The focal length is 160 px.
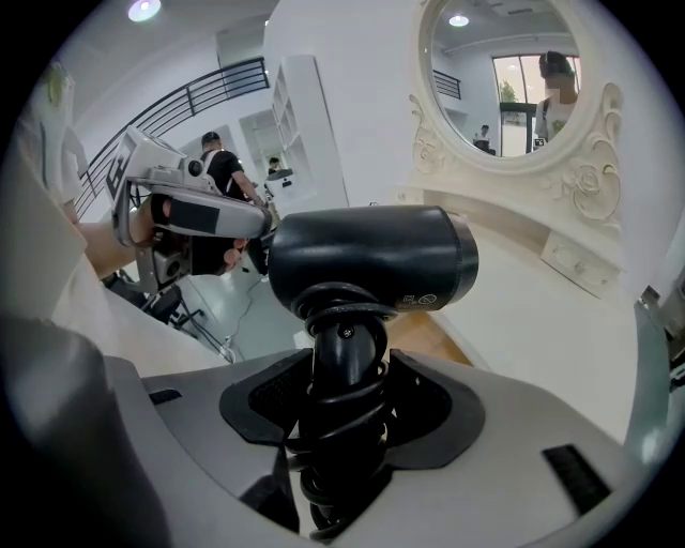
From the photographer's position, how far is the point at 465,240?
3.49 inches

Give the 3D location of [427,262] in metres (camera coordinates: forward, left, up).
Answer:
(0.088, -0.046, 0.006)

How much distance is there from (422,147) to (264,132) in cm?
377.3

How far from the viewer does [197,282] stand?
218.9 cm

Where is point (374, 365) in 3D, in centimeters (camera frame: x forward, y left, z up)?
(9.3, -1.7, -5.9)

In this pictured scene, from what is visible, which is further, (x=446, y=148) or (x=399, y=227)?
(x=446, y=148)

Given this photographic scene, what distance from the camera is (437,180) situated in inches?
20.24

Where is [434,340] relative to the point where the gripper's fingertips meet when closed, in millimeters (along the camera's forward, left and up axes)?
(205, -194, -96)

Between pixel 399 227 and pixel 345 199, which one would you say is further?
pixel 345 199

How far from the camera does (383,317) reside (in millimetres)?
96

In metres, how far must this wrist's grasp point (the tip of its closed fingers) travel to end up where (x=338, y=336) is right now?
0.021

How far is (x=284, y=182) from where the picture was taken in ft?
7.843

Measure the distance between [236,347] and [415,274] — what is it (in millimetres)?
1583

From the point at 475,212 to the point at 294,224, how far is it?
1.868 feet

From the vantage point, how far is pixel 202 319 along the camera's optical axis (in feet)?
4.788

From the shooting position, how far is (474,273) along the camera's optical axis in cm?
8.9

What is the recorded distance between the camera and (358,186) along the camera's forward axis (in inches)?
43.24

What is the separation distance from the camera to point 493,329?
0.556ft

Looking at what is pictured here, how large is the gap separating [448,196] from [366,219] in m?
0.579

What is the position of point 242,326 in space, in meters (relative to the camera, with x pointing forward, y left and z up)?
(1.315, 0.986, -0.512)

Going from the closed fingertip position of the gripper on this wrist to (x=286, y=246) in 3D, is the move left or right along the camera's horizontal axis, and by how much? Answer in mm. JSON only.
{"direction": "left", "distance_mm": 30}

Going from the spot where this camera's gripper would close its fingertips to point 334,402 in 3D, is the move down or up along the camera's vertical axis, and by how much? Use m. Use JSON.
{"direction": "down", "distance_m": 0.023}

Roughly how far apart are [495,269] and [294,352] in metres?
0.356

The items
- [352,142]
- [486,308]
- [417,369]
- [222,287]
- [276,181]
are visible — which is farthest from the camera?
[276,181]

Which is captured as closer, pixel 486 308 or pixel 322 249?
pixel 322 249

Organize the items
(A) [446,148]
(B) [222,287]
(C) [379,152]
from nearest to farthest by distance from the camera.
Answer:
(A) [446,148] < (C) [379,152] < (B) [222,287]

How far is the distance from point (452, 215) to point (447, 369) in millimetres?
96
